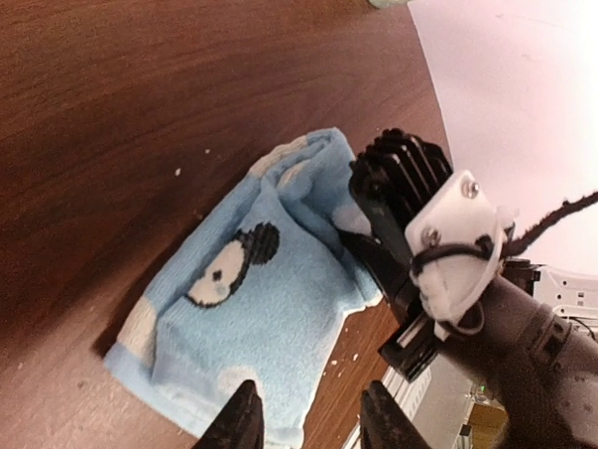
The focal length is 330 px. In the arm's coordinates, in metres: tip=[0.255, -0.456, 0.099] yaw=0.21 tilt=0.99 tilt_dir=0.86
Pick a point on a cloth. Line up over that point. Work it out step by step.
Cloth: at (253, 299)
Spot straight below the gripper: (191, 348)
Error right in the image ≈ 0.037 m
Error up in the image ≈ 0.021 m
Image right, in the arm's axes = (cos(yaw), sin(yaw)) = (cos(0.21), sin(0.21)) = (0.978, 0.208)
Image up, in the arm's axes = (-sin(yaw), cos(yaw)) = (-0.208, 0.978)
Move = error right × image right + error up × image up = 0.037 × (0.978, 0.208) + 0.021 × (-0.208, 0.978) = (0.032, 0.028) m
New position = tip + move = (0.255, -0.456) + (0.032, 0.028) = (0.287, -0.428) m
Length of the move = √(0.032² + 0.028²) = 0.043 m
Already lined up (within 0.02 m)? 0.043 ≥ 0.02, so no
